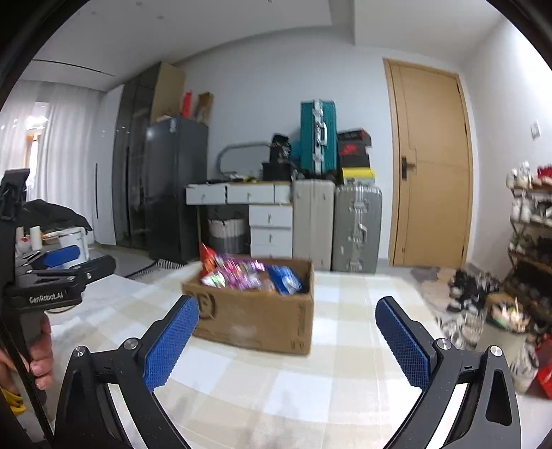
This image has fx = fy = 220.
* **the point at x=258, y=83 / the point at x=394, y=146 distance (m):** 1.90
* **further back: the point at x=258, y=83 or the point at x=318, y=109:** point at x=258, y=83
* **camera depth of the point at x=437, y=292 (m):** 1.44
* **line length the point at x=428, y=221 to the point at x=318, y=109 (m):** 1.82
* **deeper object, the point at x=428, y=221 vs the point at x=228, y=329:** point at x=428, y=221
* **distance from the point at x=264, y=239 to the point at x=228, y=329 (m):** 1.68
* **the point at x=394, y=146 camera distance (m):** 2.16
